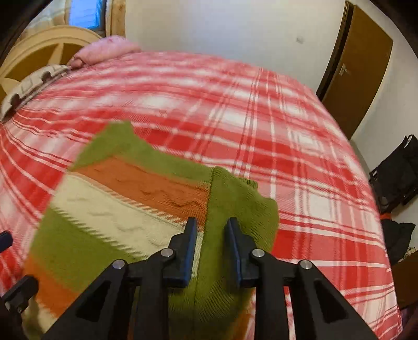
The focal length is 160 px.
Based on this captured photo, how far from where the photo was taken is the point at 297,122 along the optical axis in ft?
1.152

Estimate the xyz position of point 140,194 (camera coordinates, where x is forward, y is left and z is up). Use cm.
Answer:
(13.4, 6.2, -1.3)

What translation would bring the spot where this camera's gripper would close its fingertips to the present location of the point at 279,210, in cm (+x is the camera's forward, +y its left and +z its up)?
(5.8, -8.5, -0.2)

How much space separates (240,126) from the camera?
0.958ft

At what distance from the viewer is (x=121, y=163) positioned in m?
0.153

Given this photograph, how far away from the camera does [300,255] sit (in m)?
0.151

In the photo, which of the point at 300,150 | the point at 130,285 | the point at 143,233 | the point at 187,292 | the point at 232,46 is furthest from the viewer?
the point at 232,46

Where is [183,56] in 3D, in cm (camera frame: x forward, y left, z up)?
(75.5, 16.4, 74.7)

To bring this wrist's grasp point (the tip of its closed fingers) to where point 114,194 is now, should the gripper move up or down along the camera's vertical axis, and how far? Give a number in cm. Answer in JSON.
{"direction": "up", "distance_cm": 2.4}

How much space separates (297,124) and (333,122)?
291 mm

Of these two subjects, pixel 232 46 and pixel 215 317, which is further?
pixel 232 46

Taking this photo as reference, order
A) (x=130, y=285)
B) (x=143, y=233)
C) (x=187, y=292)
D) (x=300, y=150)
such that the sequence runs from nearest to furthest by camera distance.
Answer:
1. (x=130, y=285)
2. (x=187, y=292)
3. (x=143, y=233)
4. (x=300, y=150)

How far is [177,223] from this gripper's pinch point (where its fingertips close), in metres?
0.029

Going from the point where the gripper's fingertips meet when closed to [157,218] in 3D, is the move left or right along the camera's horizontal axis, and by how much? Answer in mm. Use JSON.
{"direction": "left", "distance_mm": 44}

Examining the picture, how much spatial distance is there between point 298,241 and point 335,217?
0.092m

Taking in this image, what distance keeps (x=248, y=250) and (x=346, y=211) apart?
0.238 metres

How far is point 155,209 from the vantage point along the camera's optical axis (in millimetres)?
128

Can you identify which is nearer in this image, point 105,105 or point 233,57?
point 105,105

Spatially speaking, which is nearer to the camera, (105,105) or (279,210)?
(279,210)

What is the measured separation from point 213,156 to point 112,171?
13.8 cm

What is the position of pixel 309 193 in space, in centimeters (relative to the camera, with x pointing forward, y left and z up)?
(21.1, -15.1, -2.1)

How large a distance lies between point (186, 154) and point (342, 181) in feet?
0.991

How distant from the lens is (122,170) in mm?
147

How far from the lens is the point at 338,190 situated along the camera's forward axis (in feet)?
0.733

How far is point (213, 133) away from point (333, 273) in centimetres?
28.1

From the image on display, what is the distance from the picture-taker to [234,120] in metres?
0.301

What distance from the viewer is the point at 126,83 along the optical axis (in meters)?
0.401
